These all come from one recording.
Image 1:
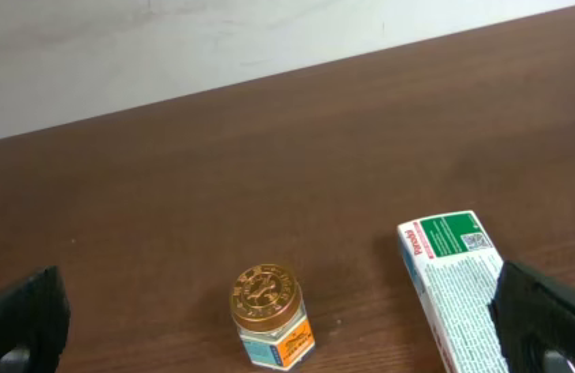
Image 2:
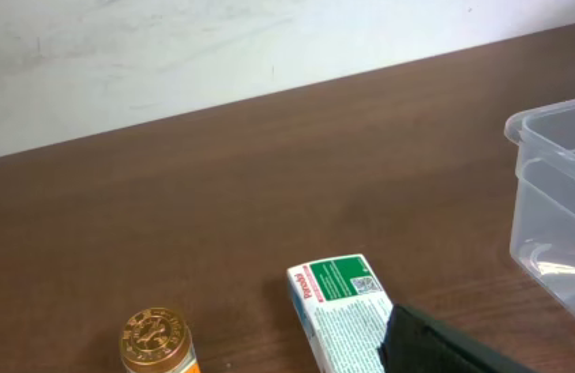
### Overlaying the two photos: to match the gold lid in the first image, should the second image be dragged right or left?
right

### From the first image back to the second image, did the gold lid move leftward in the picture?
yes

